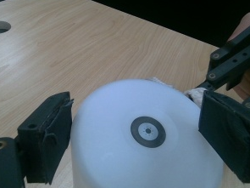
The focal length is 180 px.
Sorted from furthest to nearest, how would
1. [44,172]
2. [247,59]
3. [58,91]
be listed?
[58,91] → [247,59] → [44,172]

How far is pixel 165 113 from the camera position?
0.10 metres

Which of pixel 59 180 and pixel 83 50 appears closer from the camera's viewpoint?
pixel 59 180

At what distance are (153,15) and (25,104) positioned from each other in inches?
17.59

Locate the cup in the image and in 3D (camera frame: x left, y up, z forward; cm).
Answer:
(144, 153), at (-0.8, -2.6, 8.1)

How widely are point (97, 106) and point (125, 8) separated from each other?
54.0 centimetres

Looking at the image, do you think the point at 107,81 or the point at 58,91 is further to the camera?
the point at 107,81

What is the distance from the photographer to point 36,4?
1.388 ft

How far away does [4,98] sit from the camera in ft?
0.77

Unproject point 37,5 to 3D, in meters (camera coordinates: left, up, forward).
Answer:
(0.206, 0.208, 0.420)

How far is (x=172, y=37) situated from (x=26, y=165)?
0.42 metres

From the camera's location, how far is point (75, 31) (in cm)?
37.4

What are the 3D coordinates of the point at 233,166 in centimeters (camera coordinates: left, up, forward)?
(-4.0, -2.7, 7.0)

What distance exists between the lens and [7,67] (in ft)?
0.90

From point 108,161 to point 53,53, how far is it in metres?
0.28

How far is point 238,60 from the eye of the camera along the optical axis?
0.533 ft

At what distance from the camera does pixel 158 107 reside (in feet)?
0.32

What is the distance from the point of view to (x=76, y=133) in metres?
0.09
